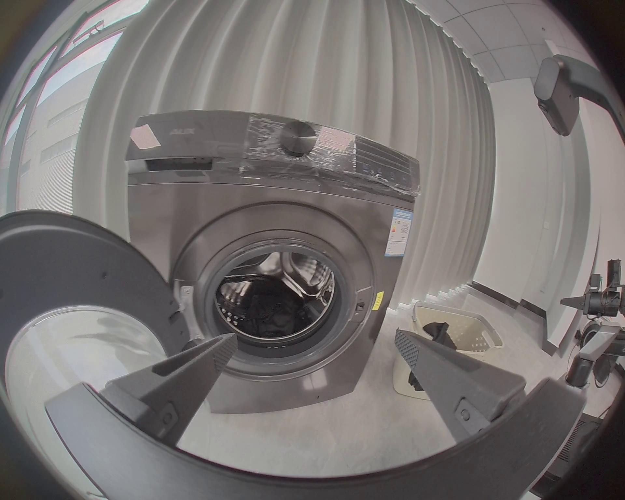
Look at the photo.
- farther from camera: the spot at x=239, y=140 than the spot at x=362, y=306? Reply YES or NO.
- NO
- Does the spot at x=173, y=196 fall at a range of less than 100 millimetres from the camera? Reply YES or NO.
- NO
- Depth of the spot at x=290, y=188 from the viewer? A rough figure will do.
- About 264 millimetres
- Range to the spot at x=338, y=134? A rough figure will do.
- About 262 millimetres
- For this image, determine the depth of the spot at x=179, y=219. A rough figure will do.
- About 227 millimetres
